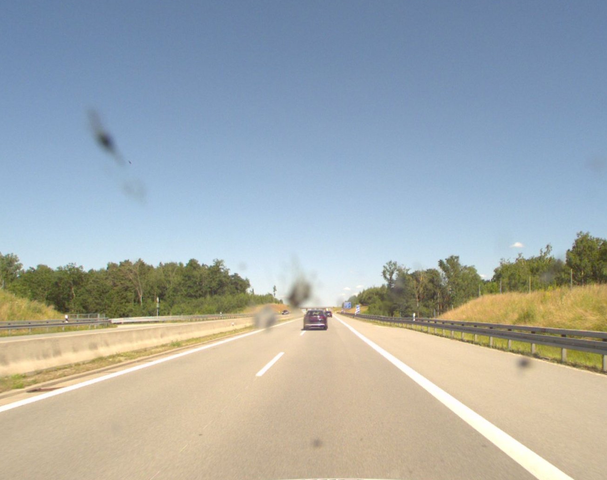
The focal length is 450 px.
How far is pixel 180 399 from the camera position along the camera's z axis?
7.72 m

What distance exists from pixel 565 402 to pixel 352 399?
3.44 m

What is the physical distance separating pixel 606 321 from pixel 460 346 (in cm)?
518

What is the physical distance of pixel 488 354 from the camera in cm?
1421

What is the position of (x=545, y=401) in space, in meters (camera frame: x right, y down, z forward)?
(3.89, 2.55, 6.82)

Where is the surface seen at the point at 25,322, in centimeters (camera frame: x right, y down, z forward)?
(-1908, 572, 3156)

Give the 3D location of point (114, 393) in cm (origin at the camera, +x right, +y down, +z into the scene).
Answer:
(-355, 288, 839)

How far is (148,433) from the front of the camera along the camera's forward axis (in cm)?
553

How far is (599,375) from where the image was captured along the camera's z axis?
9441 millimetres

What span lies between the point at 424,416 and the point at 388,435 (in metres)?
1.19

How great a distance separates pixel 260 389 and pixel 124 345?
881 cm

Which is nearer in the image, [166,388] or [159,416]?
[159,416]

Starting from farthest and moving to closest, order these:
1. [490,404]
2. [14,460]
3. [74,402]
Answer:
[74,402] > [490,404] > [14,460]

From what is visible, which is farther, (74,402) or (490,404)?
(74,402)

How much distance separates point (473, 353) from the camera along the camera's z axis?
14.8 metres

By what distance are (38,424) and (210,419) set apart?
2331mm

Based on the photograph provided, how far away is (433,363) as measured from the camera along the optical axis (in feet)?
40.2

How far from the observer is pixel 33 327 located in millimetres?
31830

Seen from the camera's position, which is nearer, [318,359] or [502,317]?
[318,359]

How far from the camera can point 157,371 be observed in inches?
453

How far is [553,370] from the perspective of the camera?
409 inches

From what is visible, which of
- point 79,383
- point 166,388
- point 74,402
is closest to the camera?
point 74,402

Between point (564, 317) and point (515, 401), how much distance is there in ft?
47.3
